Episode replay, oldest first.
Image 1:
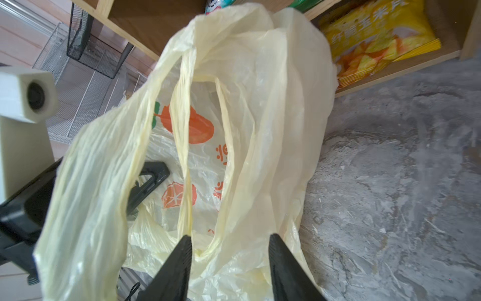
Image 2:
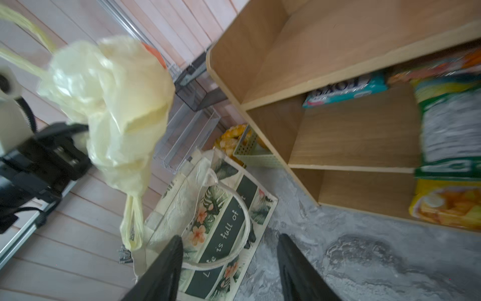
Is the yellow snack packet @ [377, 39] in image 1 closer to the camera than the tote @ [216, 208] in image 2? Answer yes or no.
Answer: Yes
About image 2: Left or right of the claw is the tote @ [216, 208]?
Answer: Left
